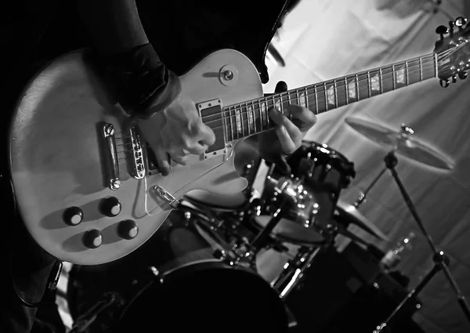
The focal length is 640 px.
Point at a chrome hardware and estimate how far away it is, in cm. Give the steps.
Location: (112, 156)
Edges: (108, 124), (116, 189)
Size in the image = sqrt((116 - 108)^2 + (189 - 124)^2) = 65 px
Actual size ≈ 10.5 cm
Distance = focal length * actual size / size in the image = 640 * 10.5 / 65 = 103.4 cm
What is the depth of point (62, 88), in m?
0.991
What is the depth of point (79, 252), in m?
1.039
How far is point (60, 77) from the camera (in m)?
0.989
